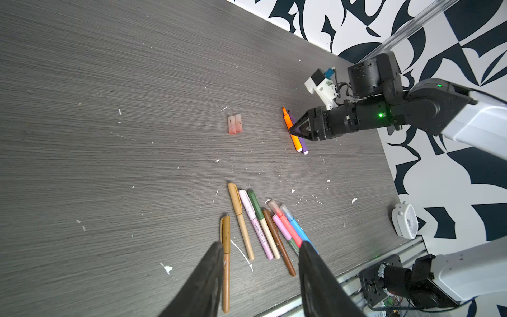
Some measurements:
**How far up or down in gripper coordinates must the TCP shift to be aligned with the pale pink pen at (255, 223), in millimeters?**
It's 185 millimeters down.

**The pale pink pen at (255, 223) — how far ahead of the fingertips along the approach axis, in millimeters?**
Close to 188 millimeters.

